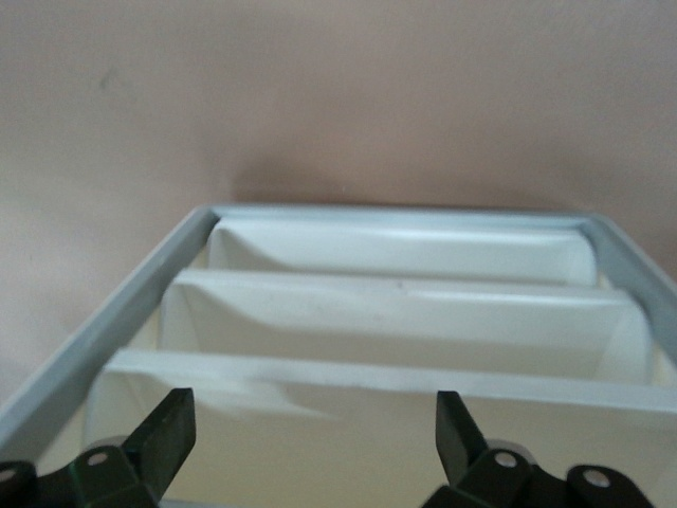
Q1. How much farther away does the spot at (341, 91) sit than the spot at (79, 352) (mm)?
A1. 82 mm

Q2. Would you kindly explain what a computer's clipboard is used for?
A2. A clipboard temporarily holds copied or cut data so that it can be pasted elsewhere.

Q3. What's the distance from my viewpoint to the spot at (274, 309) (mm)?
A3. 237 mm

Q4. how far apart the spot at (79, 352) and the stacked drawers at (381, 307)
Answer in mm.
A4. 145 mm

Q5. What's the camera's distance to the stacked drawers at (381, 307) (mm)?
A5. 226 mm

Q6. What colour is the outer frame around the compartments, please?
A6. The outer frame is grey.

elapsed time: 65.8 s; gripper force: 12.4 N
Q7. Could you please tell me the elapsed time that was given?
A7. The elapsed time given is 65.8 seconds.

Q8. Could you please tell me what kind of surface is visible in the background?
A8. A plain, pinkish-beige surface

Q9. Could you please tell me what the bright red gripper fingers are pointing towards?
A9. The gripper fingers are actually black, not red, and they point towards the white compartments.

